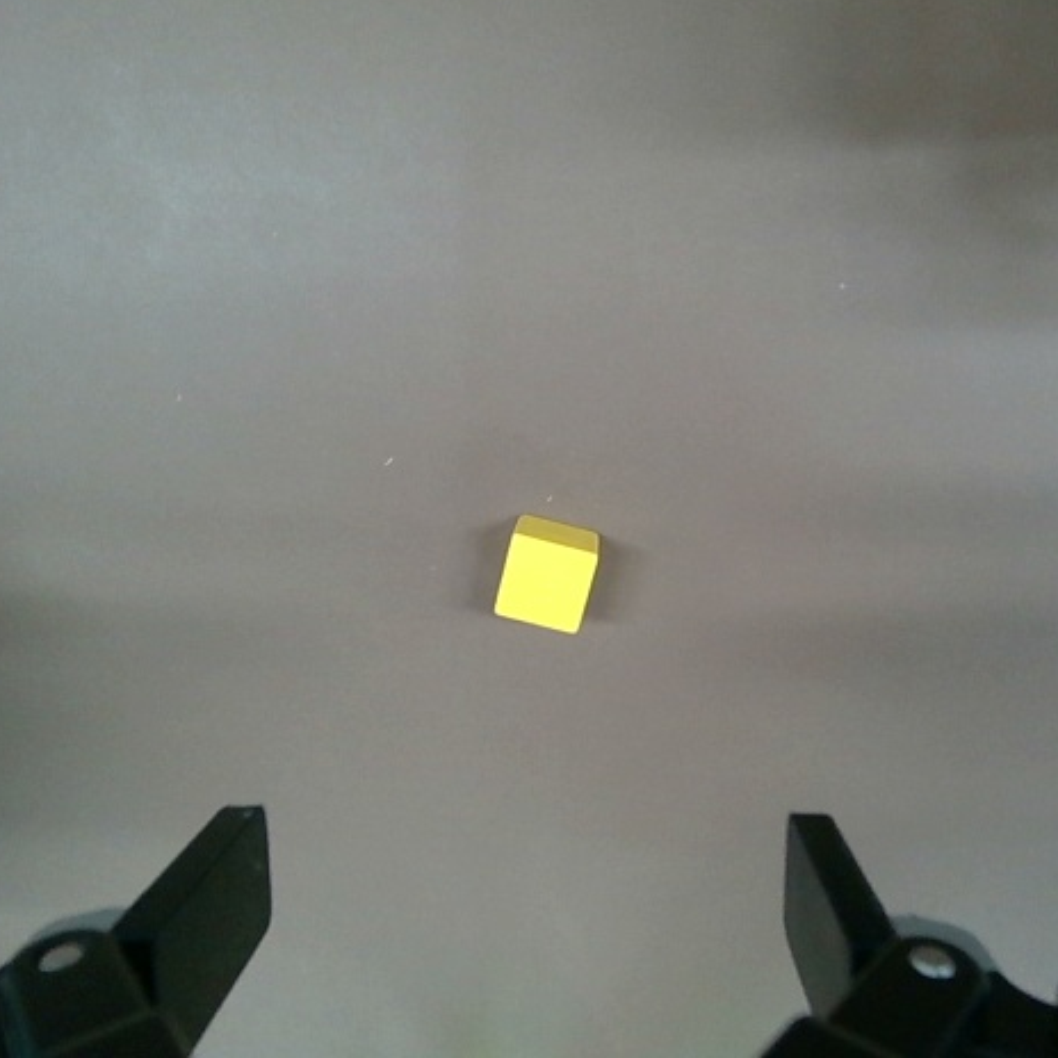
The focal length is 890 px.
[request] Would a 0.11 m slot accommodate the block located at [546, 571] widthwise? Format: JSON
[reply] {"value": true}
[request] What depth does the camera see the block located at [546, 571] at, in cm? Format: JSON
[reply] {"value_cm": 49.9}
